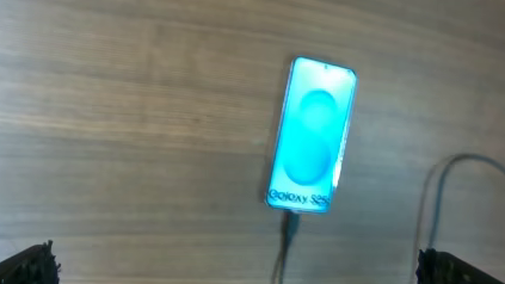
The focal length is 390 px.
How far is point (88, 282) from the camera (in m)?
0.332
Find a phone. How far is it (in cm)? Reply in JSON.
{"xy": [314, 123], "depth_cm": 37.6}
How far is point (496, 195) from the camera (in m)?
0.480
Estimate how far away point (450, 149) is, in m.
0.447
